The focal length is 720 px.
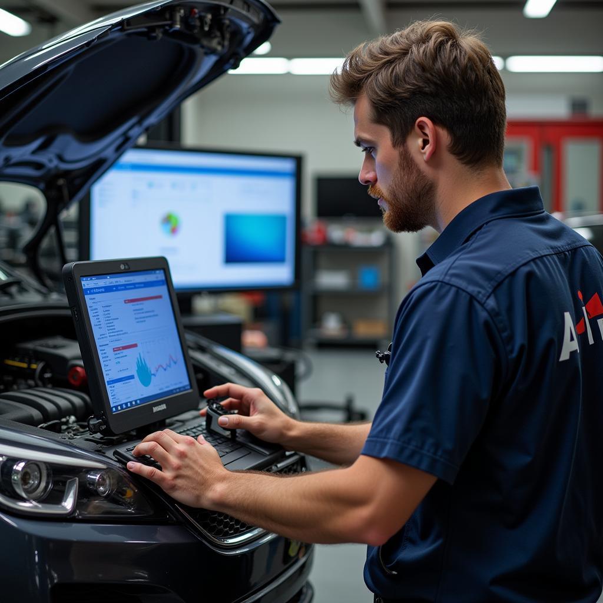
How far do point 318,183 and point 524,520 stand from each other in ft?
28.0

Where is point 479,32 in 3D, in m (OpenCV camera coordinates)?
(0.32, -0.49, 1.29)

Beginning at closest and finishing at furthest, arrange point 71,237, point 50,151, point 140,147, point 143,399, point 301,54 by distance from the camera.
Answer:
point 143,399 → point 50,151 → point 140,147 → point 71,237 → point 301,54

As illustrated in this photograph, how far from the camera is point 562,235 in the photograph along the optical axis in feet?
3.90

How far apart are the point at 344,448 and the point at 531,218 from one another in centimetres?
66

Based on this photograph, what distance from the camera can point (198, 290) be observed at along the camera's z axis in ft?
9.04

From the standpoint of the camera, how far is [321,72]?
29.9 ft

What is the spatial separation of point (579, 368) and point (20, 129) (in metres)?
1.30

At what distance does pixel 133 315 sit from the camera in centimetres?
149

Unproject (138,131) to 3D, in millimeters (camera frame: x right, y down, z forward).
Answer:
(-452, -472, 1980)

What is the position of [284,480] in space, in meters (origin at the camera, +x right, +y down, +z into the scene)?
(-0.03, 0.28, 1.13)

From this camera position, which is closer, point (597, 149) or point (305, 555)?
point (305, 555)

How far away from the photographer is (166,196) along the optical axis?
8.78ft

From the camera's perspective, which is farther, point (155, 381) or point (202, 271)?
point (202, 271)

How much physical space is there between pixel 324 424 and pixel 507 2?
7741mm

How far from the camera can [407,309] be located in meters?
1.06

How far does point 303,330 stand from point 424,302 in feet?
25.7

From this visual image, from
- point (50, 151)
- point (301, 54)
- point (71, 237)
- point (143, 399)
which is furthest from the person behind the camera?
point (301, 54)

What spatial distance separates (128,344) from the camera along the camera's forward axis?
4.74 feet

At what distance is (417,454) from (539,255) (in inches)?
14.0

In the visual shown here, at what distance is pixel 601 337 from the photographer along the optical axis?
1.19m

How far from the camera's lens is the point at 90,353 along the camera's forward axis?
52.3 inches

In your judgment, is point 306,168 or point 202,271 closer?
point 202,271
